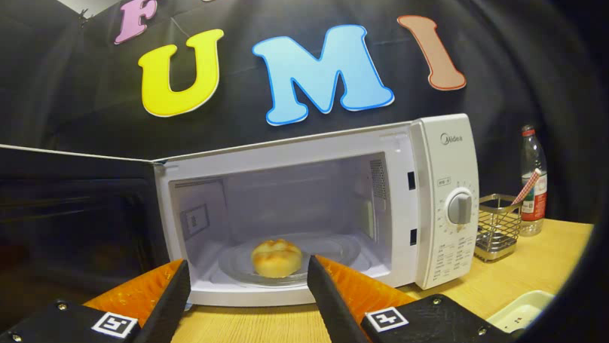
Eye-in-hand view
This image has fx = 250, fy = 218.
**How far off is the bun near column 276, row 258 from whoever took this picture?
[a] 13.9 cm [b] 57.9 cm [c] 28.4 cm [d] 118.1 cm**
[c] 28.4 cm

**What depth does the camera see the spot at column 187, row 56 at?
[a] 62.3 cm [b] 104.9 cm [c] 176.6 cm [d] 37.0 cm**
[a] 62.3 cm

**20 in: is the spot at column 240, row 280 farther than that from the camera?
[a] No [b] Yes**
[a] No

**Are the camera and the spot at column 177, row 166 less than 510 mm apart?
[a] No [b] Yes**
[b] Yes

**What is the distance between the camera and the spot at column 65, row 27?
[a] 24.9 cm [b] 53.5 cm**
[b] 53.5 cm

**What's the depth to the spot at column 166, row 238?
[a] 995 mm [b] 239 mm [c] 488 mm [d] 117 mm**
[b] 239 mm

